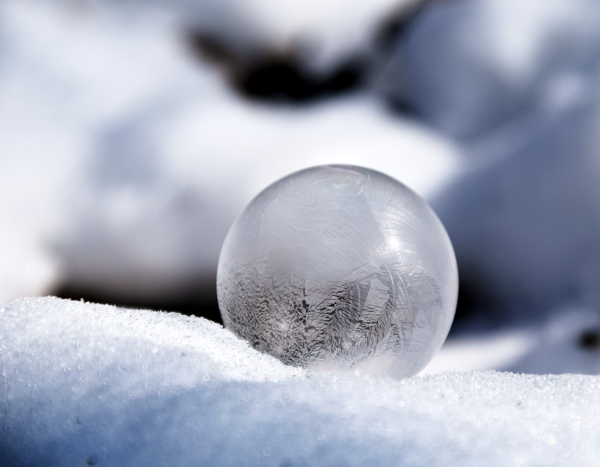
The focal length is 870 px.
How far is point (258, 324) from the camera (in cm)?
16.3
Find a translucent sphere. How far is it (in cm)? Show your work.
Location: (339, 273)
Edges: (222, 250), (456, 297)
Size in pixels = sqrt((456 - 222)**2 + (297 - 250)**2) = 239 px
Real size ~ 4.4 cm
Depth = focal length * real size / size in pixels = 870 * 4.4 / 239 = 16.0 cm
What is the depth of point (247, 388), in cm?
14.2
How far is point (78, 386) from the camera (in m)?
0.145
